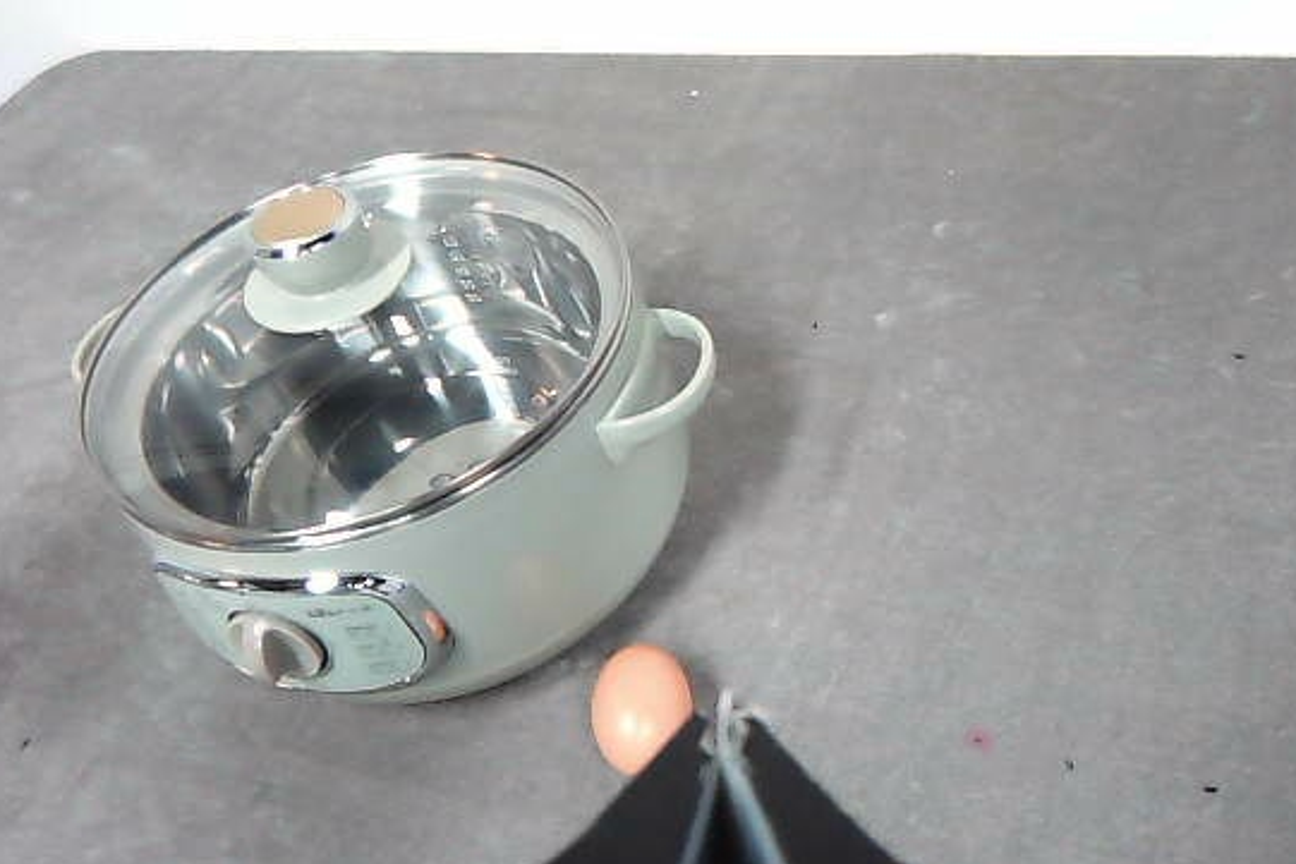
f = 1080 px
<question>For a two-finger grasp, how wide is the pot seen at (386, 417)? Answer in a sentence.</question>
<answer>The real-world width of the pot seen at (386, 417) is close to 23.8 cm.</answer>
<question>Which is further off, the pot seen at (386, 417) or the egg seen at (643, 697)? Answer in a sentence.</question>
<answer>Depth comparison of the pot seen at (386, 417) and the egg seen at (643, 697): the farther is the pot.</answer>
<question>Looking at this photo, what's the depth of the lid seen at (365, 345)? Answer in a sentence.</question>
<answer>Along the camera's viewing axis, the lid seen at (365, 345) is 54.3 cm out.</answer>
